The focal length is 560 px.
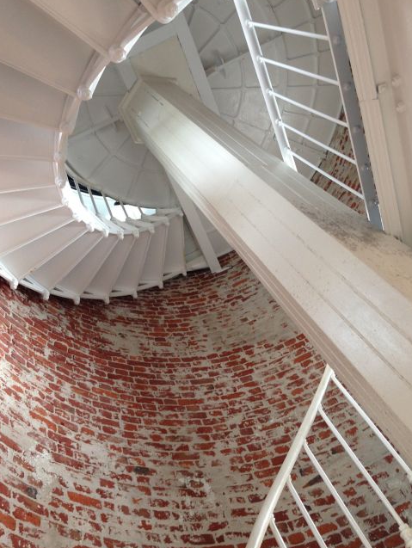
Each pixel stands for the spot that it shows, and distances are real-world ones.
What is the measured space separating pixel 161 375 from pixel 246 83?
3223 mm

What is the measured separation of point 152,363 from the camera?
545 centimetres

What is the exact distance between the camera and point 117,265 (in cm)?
574

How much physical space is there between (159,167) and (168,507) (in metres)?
3.69

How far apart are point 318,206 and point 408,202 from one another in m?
0.43

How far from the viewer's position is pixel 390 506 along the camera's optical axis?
2.78 metres

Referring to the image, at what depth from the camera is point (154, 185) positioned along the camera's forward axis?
6.49m

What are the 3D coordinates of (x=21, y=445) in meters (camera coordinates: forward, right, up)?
(3.86, -1.27, -1.18)

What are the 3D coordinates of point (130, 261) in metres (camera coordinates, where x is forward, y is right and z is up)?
(5.93, -0.80, 0.14)

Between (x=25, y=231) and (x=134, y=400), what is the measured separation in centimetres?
173

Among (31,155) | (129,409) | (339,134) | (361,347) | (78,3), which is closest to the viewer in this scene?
(361,347)

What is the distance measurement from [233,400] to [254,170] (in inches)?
107

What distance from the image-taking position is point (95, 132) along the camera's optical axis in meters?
6.00

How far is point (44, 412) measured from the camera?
14.0 feet

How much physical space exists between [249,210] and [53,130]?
5.87 feet

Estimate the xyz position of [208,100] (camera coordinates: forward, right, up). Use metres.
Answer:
(5.58, 0.03, 1.72)

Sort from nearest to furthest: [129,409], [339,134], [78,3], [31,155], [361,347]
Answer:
[361,347], [78,3], [31,155], [129,409], [339,134]

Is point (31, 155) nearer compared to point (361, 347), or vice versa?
point (361, 347)

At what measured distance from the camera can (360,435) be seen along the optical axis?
421 centimetres

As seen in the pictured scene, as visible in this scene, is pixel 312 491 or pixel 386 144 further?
pixel 312 491

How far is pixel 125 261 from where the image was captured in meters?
5.84

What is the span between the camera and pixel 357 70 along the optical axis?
2.00 meters
